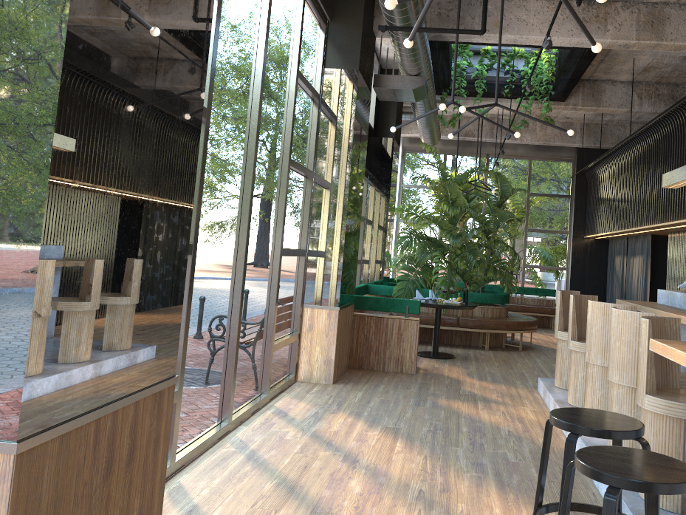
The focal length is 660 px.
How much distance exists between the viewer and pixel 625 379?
4.15m

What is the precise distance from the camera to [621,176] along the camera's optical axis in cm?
1113

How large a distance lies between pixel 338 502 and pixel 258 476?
59cm

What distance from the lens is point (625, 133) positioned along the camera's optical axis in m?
13.3

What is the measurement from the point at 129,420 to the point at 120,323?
1.31 ft

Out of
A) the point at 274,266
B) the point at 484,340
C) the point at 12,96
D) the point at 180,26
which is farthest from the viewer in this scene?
the point at 484,340

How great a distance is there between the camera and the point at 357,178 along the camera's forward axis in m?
7.34

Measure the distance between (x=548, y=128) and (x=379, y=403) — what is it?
9.37 meters

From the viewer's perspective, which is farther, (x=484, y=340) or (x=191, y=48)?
(x=484, y=340)

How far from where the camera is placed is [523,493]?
397cm

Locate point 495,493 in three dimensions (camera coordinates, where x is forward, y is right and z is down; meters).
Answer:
(3.96, 0.91, 1.40)

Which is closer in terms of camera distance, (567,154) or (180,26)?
(180,26)

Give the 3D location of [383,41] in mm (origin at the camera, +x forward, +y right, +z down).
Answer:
(9332, 579, -3154)

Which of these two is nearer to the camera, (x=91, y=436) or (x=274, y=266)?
(x=91, y=436)

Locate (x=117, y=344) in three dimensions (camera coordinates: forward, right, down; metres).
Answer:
(2.44, -0.79, 0.30)

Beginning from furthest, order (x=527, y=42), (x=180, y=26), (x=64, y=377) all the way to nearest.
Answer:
(x=527, y=42) > (x=180, y=26) > (x=64, y=377)

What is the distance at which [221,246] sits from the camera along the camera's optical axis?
460cm

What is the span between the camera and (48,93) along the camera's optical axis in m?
1.94

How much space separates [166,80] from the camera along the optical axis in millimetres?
2575

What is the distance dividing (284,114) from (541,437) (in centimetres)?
347

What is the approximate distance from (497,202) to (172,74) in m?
9.01

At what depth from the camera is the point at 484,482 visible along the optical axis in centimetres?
415

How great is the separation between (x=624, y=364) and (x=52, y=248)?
350 centimetres
